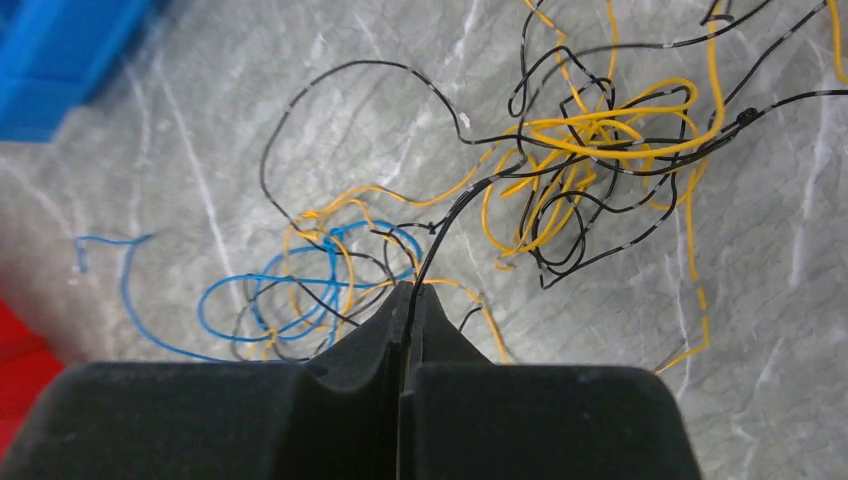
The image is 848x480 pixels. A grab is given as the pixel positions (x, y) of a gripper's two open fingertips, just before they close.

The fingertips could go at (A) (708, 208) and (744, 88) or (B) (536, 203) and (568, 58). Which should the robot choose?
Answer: B

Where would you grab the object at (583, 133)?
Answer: [[620, 187], [641, 77]]

